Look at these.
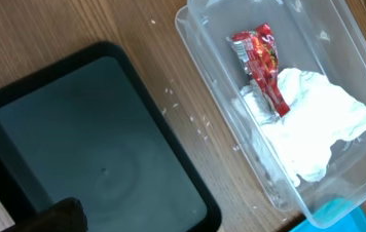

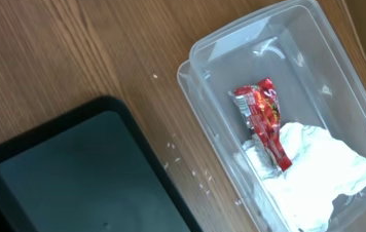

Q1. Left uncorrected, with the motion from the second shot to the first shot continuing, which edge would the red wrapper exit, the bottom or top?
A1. top

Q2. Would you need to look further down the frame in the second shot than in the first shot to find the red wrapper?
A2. yes

